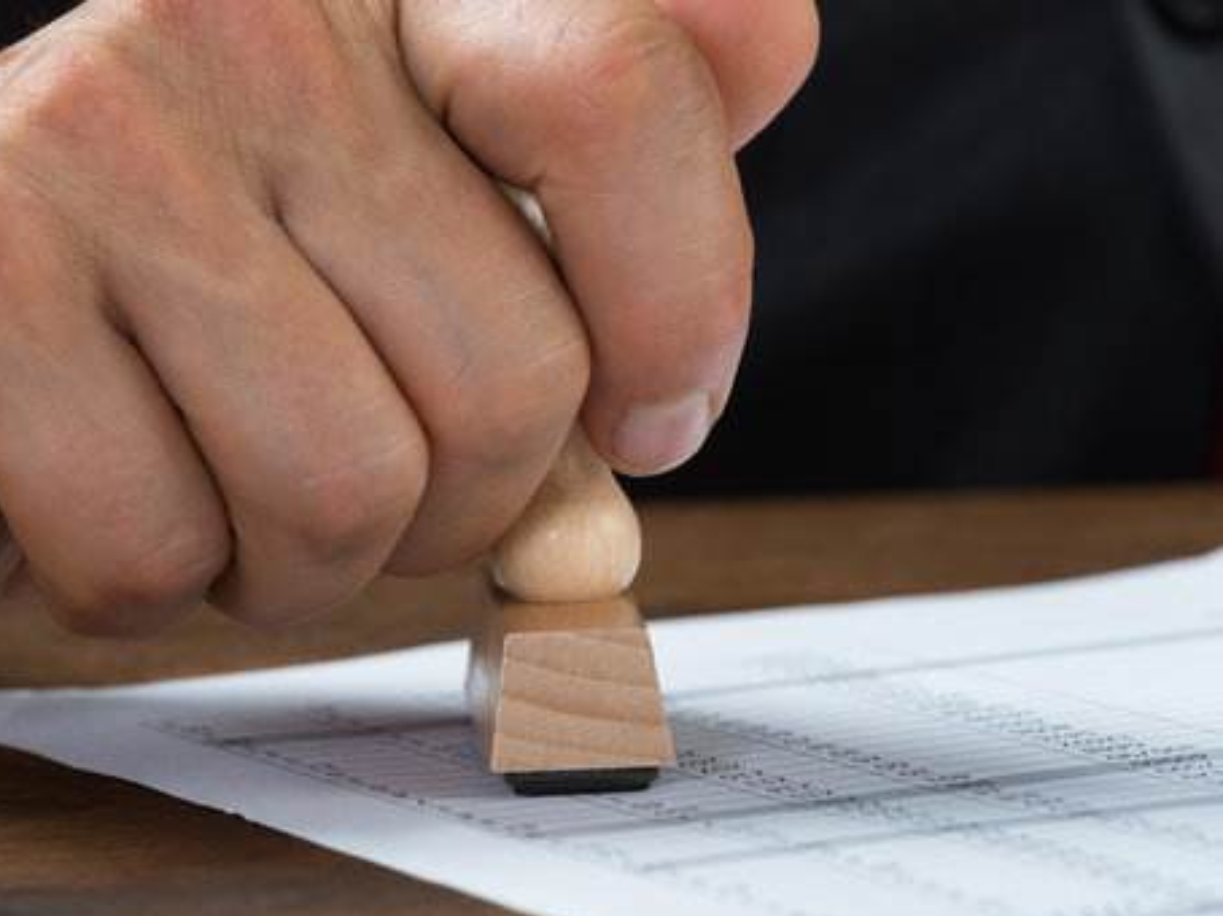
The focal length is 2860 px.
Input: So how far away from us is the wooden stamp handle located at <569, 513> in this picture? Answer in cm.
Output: Roughly 35.0 cm
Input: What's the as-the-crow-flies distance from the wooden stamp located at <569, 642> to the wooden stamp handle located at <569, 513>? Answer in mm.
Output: Roughly 27 mm
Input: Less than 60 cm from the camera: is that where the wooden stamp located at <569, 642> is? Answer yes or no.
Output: Yes
